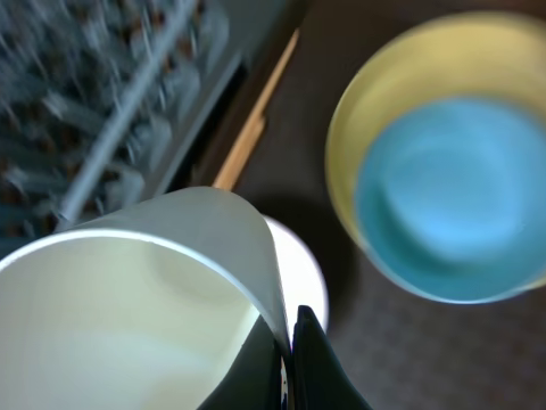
point column 94, row 202 or point column 23, row 162 nearer to camera
=> Point column 94, row 202.
point column 174, row 331 or point column 149, row 140 nearer to camera
=> Point column 174, row 331.
point column 29, row 311 or point column 518, row 342 nearer to camera
=> Point column 29, row 311.
